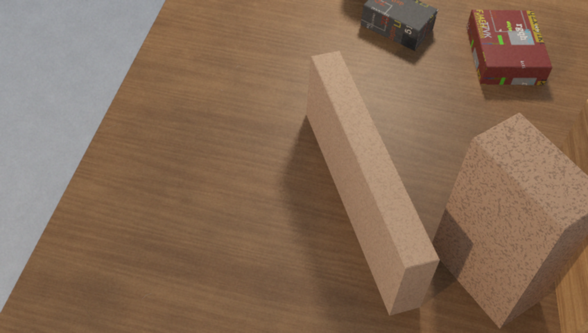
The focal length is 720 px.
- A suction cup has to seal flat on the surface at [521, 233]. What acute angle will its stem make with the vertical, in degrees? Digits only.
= 90
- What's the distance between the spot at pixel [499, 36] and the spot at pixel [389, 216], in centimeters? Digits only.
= 31.1
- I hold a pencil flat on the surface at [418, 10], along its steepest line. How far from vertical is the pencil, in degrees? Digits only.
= 90
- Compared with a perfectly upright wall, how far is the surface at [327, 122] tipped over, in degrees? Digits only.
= 0
